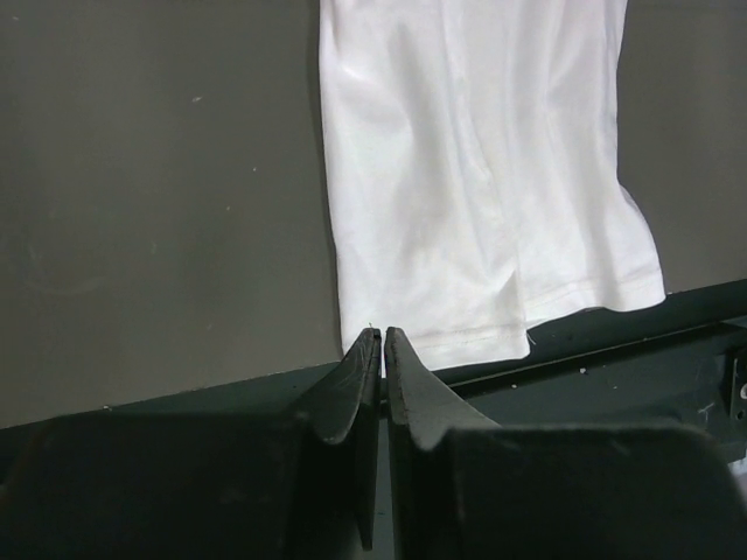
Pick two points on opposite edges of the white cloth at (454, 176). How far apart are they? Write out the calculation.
Actual span ≈ 15.8 cm
Edge pixels: (329, 189), (615, 161)
Apparent span = √((615 − 329)² + (189 − 161)²) = 287 px
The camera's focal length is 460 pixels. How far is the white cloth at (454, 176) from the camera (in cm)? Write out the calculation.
Depth = focal length × actual span / apparent span = 460 × 15.8 / 287 = 25.3 cm
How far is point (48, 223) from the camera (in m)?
0.20
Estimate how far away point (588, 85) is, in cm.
25.0
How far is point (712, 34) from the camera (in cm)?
28.2
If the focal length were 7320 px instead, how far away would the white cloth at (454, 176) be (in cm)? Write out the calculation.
Depth = focal length × actual span / apparent span = 7320 × 15.8 / 287 = 403.0 cm
